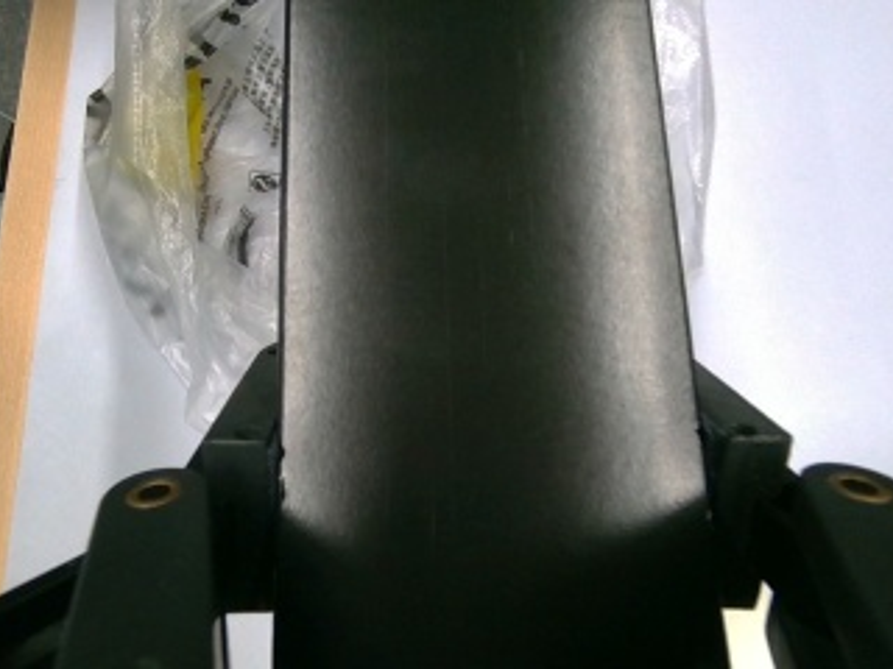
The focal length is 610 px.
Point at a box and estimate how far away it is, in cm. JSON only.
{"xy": [478, 319], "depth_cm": 7.7}
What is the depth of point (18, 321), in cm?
28.5
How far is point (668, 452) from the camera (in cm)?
7.2
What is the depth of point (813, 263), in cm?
31.4
